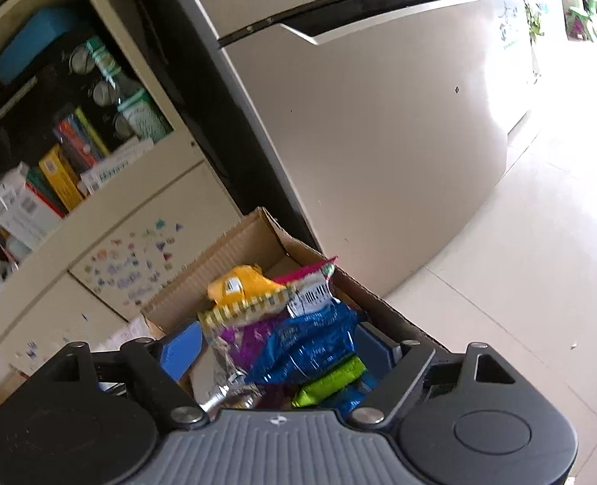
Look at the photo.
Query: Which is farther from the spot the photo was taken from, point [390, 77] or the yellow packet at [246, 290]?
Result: point [390, 77]
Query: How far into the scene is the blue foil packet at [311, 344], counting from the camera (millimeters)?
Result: 201
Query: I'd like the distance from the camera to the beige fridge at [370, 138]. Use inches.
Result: 15.6
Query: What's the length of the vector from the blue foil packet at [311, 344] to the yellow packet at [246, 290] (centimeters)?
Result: 8.6
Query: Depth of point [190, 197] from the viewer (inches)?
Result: 16.4
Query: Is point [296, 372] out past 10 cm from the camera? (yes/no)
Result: Yes
